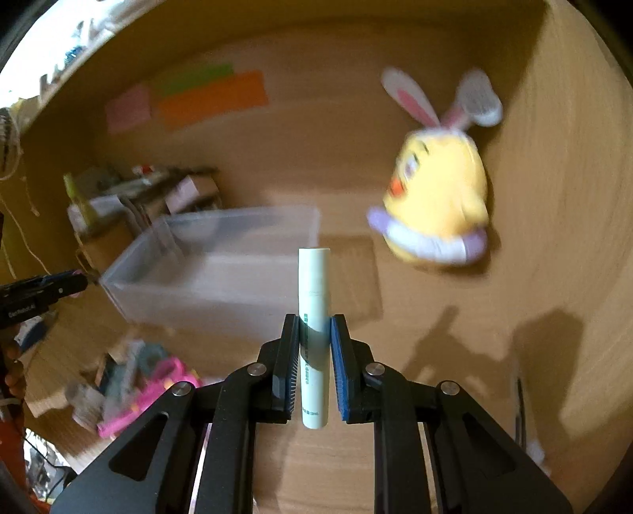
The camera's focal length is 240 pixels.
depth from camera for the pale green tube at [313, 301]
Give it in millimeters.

Roughly 113mm from the viewpoint.

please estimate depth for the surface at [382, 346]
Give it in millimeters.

Maybe 223mm.

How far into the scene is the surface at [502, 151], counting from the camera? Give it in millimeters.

The depth is 202mm.

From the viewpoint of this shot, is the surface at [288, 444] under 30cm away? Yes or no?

yes

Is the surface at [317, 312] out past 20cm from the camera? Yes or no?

no

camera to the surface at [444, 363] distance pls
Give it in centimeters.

Its depth is about 19.6cm.

